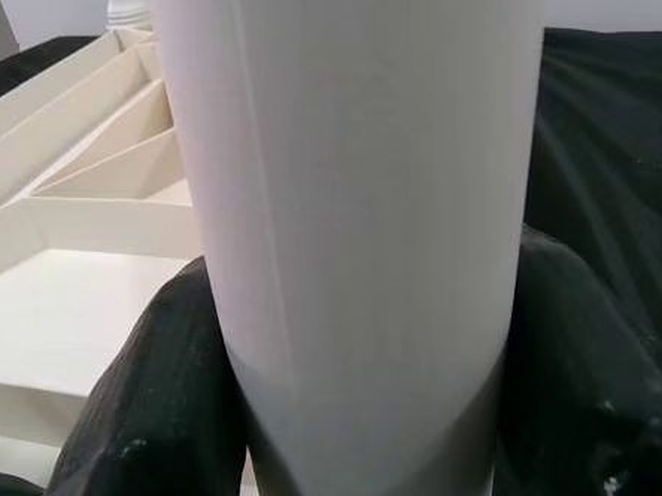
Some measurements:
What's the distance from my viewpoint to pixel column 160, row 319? ~6.6 cm
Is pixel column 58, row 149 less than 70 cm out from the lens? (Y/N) Y
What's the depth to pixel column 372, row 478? ~6.7 cm
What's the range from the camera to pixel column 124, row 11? ~58.9 cm
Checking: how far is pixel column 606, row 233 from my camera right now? ~35.8 cm
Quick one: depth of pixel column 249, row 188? ~5.4 cm
